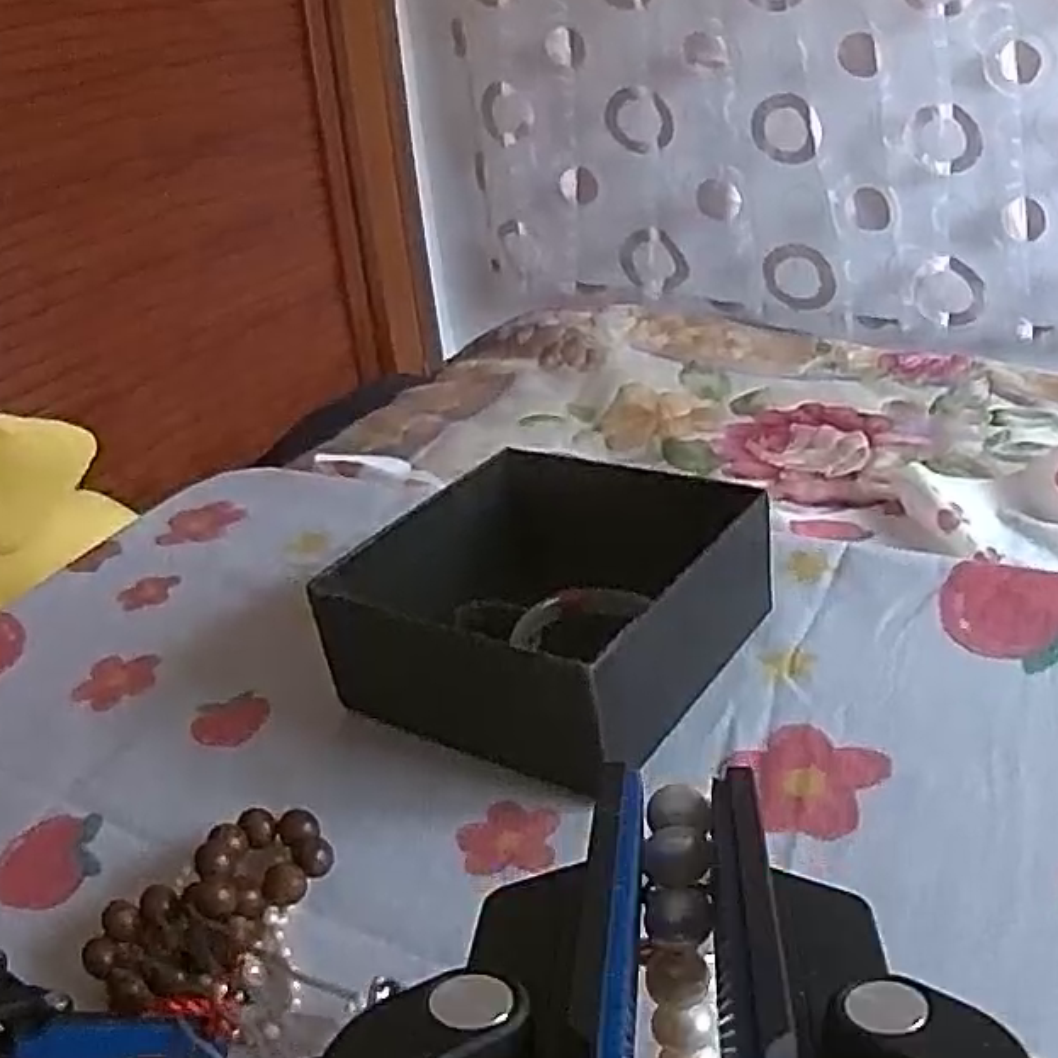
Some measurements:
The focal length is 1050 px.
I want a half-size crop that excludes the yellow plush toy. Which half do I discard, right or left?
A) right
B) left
B
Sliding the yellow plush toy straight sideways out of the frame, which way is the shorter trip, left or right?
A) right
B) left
B
